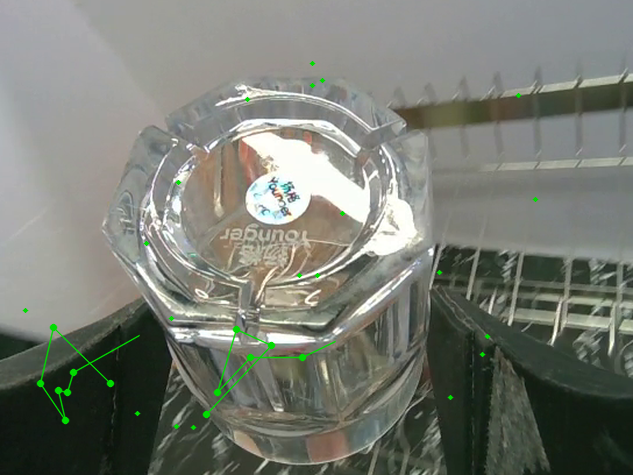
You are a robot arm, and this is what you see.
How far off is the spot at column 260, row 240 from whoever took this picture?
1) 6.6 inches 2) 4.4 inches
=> 2
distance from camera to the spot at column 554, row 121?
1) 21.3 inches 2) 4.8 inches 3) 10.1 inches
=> 1
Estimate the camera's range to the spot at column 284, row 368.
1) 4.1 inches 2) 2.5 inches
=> 1
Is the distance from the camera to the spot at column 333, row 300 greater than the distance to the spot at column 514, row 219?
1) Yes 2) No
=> 2
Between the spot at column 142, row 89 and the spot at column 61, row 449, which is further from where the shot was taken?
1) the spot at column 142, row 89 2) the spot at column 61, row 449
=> 1
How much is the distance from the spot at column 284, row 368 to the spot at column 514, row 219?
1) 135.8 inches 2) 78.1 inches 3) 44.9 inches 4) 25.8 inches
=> 4
